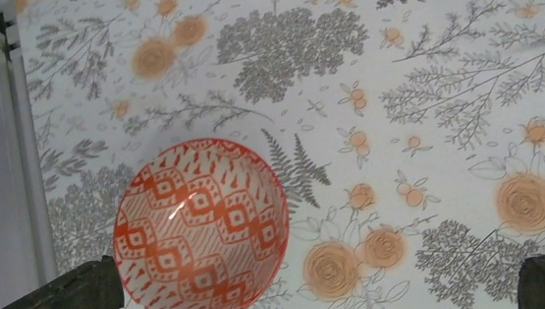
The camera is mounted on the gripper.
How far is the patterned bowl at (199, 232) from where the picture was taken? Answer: 32.7 centimeters
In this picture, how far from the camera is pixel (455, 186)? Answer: 30.2 centimeters
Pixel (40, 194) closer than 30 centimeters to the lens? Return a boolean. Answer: false
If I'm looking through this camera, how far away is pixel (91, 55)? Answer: 40.4 centimeters
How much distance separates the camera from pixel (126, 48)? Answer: 39.7 centimeters
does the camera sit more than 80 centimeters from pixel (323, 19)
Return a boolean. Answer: false
